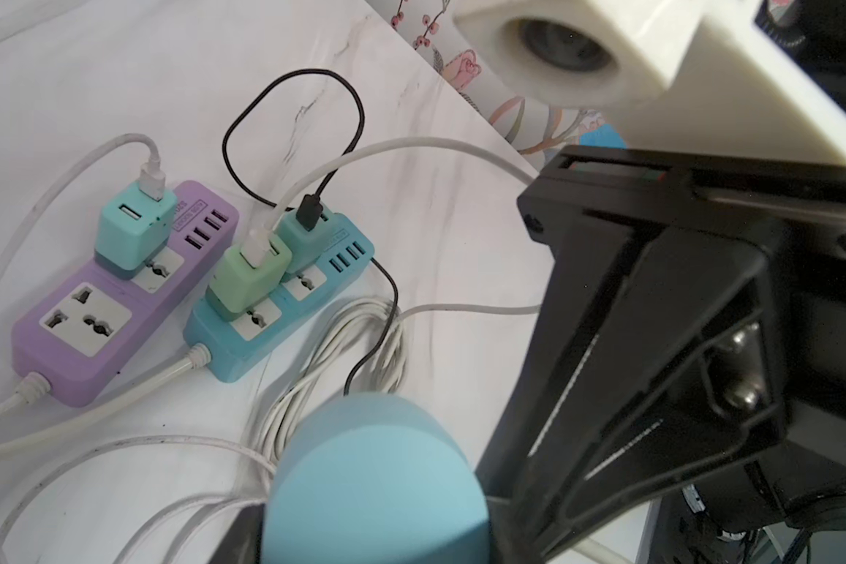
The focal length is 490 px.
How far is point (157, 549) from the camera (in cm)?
25.2
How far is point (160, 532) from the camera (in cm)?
25.6
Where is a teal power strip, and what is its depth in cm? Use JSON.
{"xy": [246, 339], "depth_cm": 31.0}
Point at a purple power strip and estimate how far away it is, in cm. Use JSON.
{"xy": [85, 330], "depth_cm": 27.0}
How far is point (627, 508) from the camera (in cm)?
12.5
